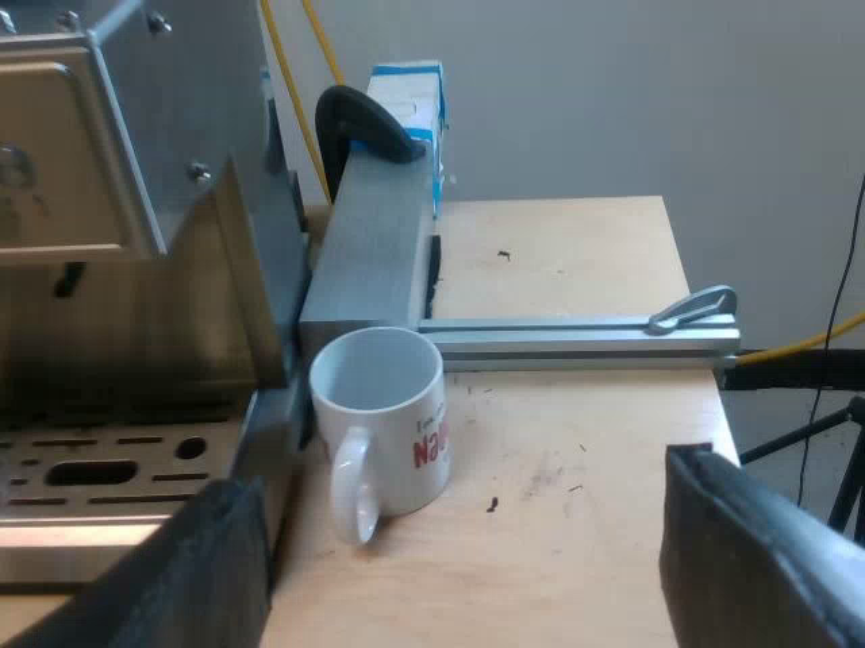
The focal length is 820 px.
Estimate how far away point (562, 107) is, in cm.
142.6
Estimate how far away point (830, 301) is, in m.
1.621
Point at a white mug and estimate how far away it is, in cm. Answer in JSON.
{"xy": [385, 420], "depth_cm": 48.0}
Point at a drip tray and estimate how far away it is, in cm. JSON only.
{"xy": [108, 473], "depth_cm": 51.0}
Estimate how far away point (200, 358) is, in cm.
55.1
